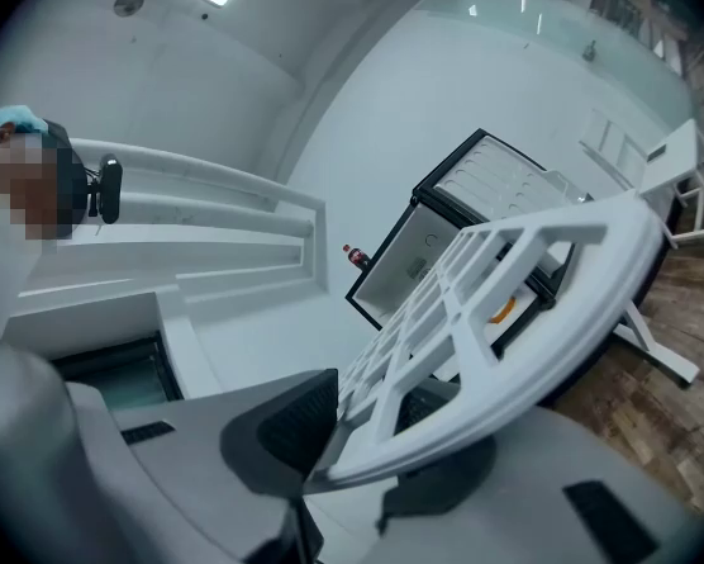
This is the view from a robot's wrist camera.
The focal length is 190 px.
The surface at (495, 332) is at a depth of four hundred eighty millimetres.
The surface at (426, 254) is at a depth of six hundred sixteen millimetres.
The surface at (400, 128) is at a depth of nine hundred forty-eight millimetres.
